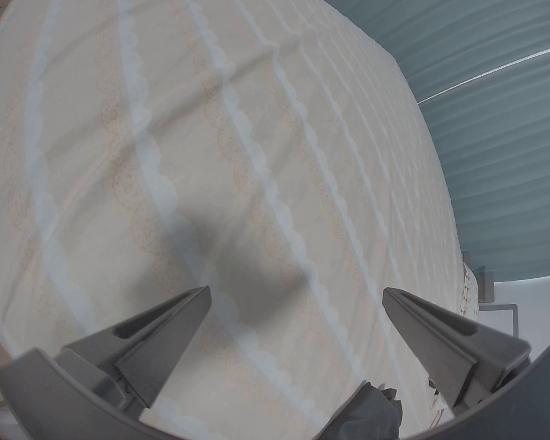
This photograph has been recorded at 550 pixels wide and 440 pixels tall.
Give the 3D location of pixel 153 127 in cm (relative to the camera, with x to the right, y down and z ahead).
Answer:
(-8.3, -6.0, 10.6)

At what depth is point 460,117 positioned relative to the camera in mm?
771

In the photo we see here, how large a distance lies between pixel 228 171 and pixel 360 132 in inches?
8.89

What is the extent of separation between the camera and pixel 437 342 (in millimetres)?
45

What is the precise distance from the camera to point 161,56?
0.105 meters

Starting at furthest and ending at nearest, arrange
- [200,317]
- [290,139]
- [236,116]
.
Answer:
[290,139] → [236,116] → [200,317]

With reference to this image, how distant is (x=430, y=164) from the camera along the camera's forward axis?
1.902 feet

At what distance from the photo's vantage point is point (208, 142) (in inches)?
5.01

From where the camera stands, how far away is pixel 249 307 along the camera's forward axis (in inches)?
5.17

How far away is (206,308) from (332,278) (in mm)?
128

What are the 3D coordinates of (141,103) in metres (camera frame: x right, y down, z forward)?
(-0.094, -0.077, 0.101)

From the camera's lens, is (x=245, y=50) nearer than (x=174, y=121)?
No

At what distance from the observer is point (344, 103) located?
0.239 metres

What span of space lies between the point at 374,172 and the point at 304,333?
23.6cm

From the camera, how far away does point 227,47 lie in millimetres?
139

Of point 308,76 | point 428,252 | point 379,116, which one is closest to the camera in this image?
point 308,76

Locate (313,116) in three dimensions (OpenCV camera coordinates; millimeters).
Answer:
(43, -120, 194)

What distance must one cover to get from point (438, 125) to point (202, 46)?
152.4cm

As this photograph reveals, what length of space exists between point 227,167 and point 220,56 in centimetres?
11.3

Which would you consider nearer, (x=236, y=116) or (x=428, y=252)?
(x=236, y=116)

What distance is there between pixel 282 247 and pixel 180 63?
175 mm

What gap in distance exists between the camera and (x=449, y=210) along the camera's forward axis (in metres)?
0.738

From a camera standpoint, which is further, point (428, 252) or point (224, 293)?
point (428, 252)
